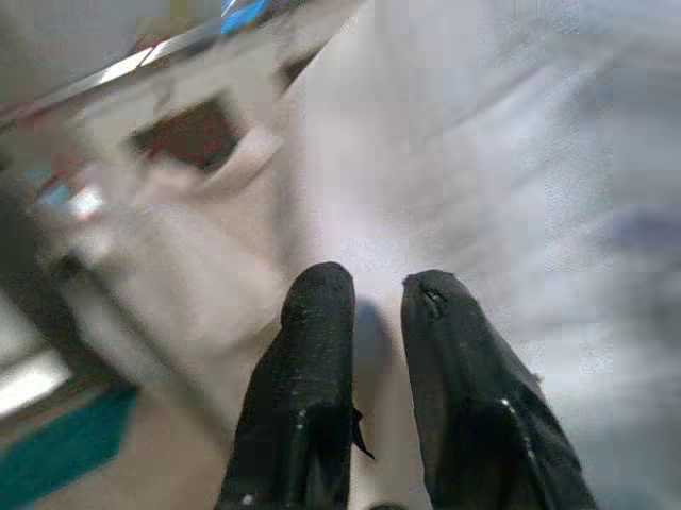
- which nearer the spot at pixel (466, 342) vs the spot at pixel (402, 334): The spot at pixel (466, 342)
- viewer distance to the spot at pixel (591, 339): 0.093 m
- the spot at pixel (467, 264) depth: 0.102 m
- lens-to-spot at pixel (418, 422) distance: 0.073 m
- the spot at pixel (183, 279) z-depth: 0.479 m
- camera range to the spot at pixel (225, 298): 0.480 m
